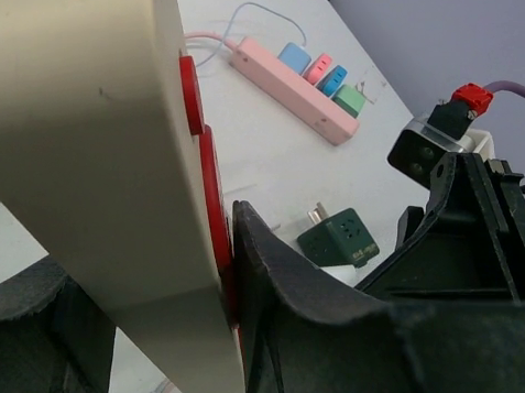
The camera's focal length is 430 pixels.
Question: Shifting the pink power strip which way, right or left in the camera view, would widen the horizontal gap between it and the beige socket block @ (50, 80)?
(A) left (B) right
Answer: B

Question: Pick false or true: the pink power strip is to the right of the beige socket block @ (50, 80).
(A) true (B) false
Answer: A

